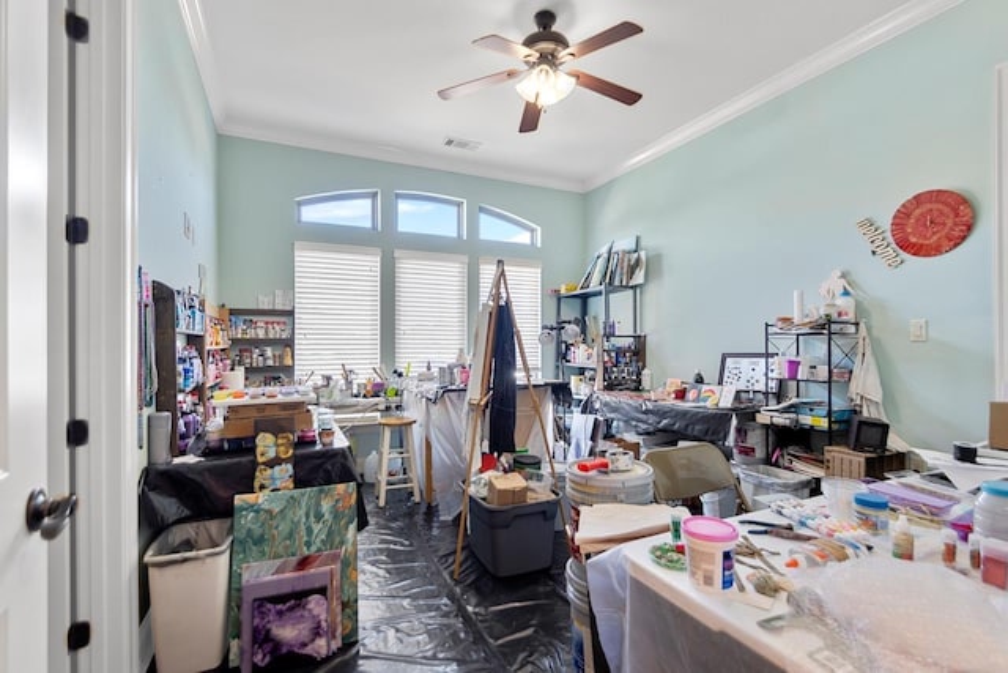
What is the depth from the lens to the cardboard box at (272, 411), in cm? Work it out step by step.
Edge pixels: (226, 412), (308, 408)
Physical size across the line of sight ≈ 37.2 cm
Size in pixels = √((308 - 226)² + (412 - 408)²) = 82 px
Focal length ≈ 450 px
Depth = focal length · physical size / size in pixels = 450 · 37.2 / 82 = 204.1 cm
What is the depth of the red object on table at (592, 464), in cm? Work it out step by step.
Edge pixels: (576, 466), (609, 463)
Physical size across the line of sight ≈ 15.0 cm
Size in pixels = √((609 - 576)² + (466 - 463)²) = 33 px
Depth = focal length · physical size / size in pixels = 450 · 15.0 / 33 = 204.5 cm
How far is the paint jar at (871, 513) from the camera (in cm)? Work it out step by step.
Edge pixels: (873, 492), (873, 534)
Physical size across the line of sight ≈ 11.0 cm
Size in pixels = 534 - 492 = 42 px
Depth = focal length · physical size / size in pixels = 450 · 11.0 / 42 = 117.9 cm
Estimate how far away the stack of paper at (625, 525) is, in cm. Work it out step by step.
Edge pixels: (574, 532), (671, 514)
Physical size across the line of sight ≈ 30.5 cm
Size in pixels = √((671 - 574)² + (532 - 514)²) = 99 px
Depth = focal length · physical size / size in pixels = 450 · 30.5 / 99 = 138.6 cm
